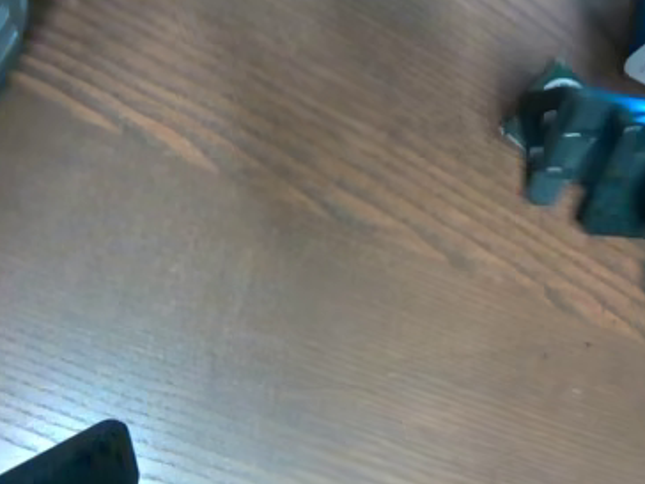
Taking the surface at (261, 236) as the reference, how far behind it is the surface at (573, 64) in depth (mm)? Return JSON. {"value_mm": 58}
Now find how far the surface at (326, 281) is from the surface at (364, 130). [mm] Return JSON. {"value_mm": 105}
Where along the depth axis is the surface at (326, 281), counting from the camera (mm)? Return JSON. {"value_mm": 377}
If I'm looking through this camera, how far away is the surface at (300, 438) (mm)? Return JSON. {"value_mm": 364}
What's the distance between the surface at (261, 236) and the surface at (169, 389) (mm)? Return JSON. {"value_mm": 105}
